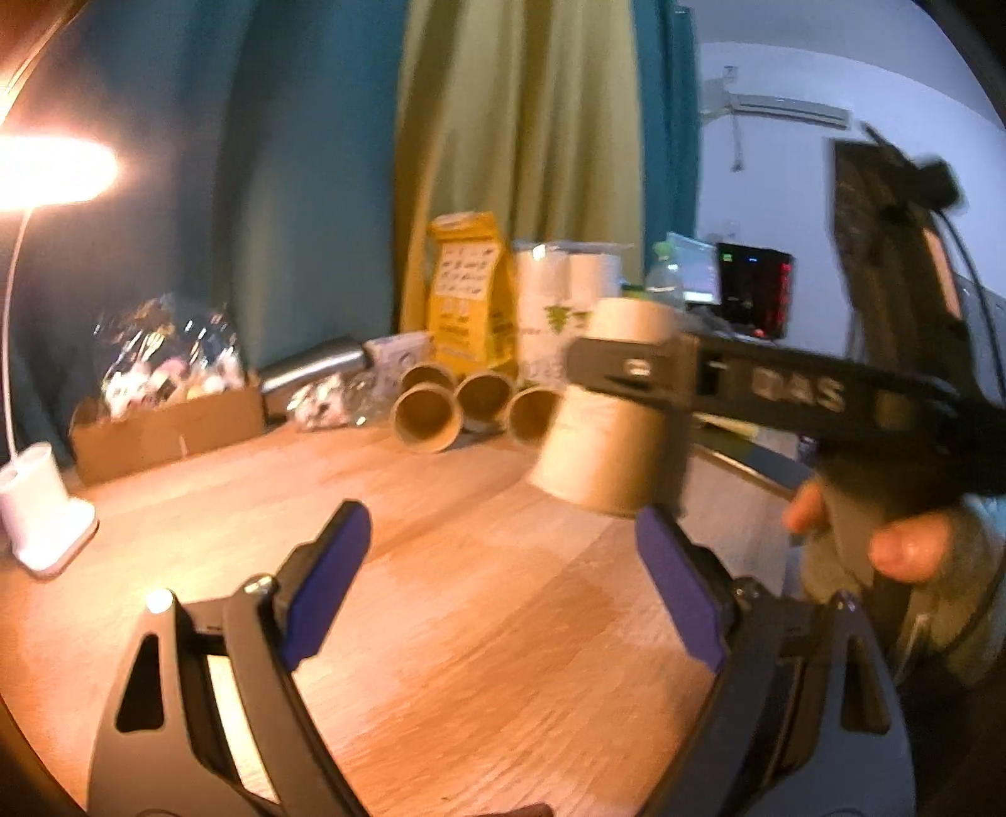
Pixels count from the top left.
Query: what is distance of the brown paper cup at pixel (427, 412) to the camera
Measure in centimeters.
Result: 41.9 cm
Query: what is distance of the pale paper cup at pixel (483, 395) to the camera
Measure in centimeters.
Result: 45.4 cm
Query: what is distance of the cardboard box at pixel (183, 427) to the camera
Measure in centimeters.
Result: 31.9 cm
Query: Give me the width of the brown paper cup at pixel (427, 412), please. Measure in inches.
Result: 2.9 in
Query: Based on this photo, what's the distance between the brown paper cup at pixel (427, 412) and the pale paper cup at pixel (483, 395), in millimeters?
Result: 72 mm
